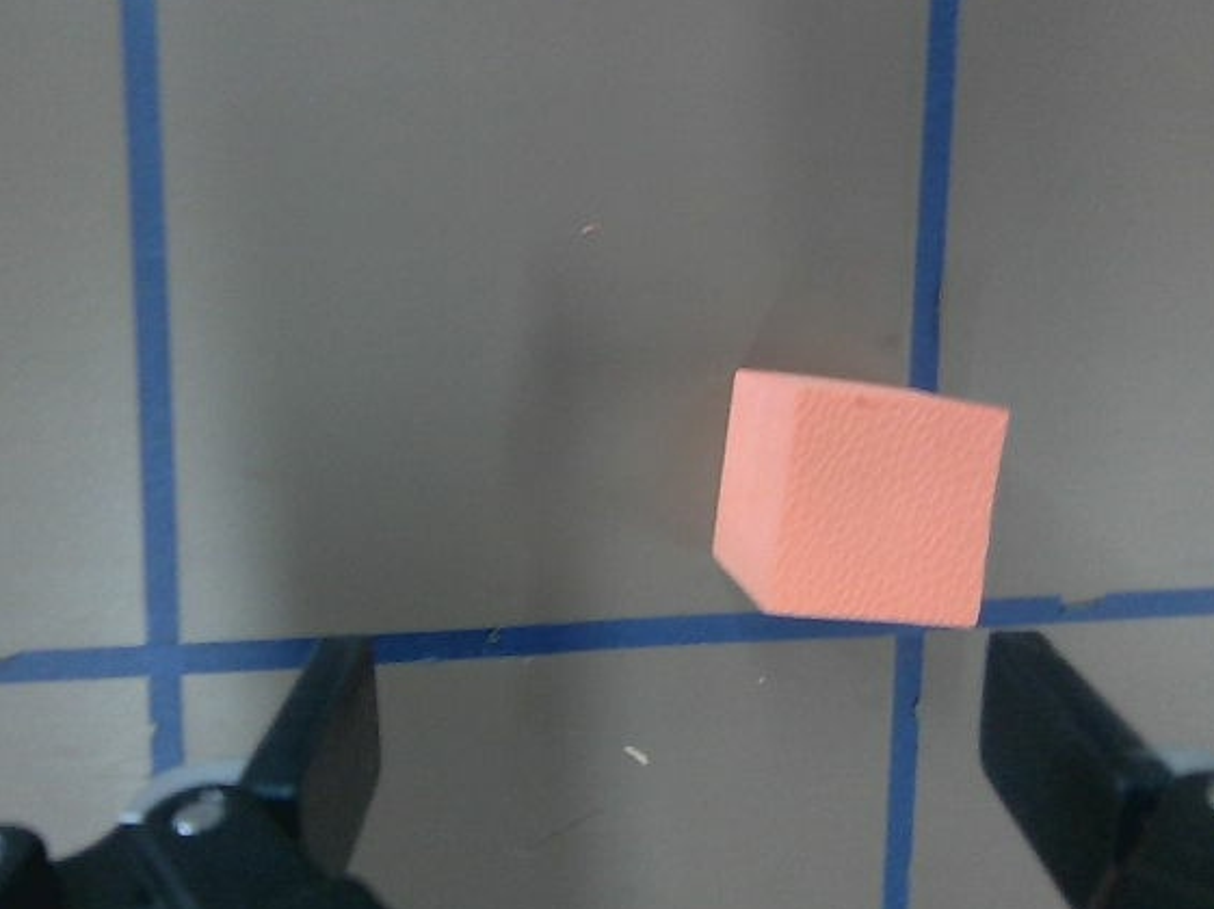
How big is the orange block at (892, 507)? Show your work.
Actual span ≈ 8.0 cm
Edge pixels: (720, 486), (989, 520)
Span in pixels = √((989 - 720)² + (520 - 486)²) = 271 px
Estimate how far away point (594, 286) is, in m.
0.313
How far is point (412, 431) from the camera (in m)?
0.311
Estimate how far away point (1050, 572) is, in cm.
34.5
